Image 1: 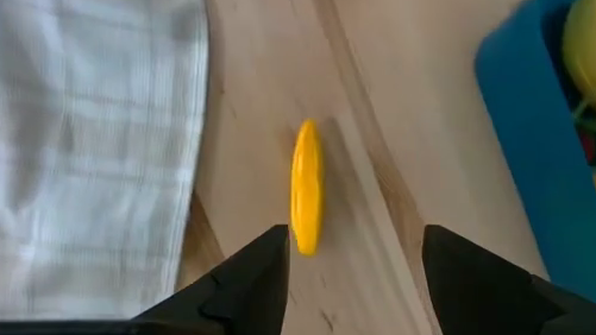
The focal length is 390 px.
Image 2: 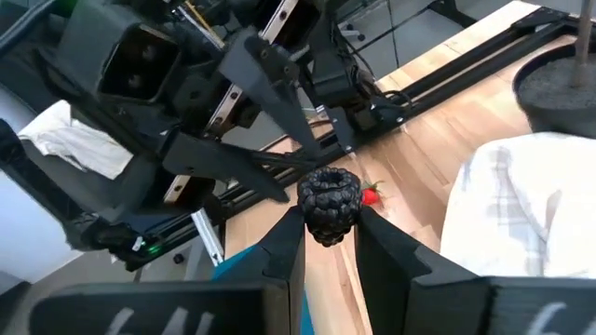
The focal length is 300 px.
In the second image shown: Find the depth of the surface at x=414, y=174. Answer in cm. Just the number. 48.7
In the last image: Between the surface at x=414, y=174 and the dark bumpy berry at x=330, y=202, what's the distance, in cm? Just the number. 42.5
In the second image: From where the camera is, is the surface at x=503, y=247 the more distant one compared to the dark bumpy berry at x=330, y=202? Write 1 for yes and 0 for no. 1
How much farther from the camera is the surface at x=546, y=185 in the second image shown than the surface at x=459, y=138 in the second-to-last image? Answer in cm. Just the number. 13.6
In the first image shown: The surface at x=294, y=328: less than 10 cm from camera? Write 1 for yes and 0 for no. 0
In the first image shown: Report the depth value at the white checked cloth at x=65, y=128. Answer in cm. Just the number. 19.3
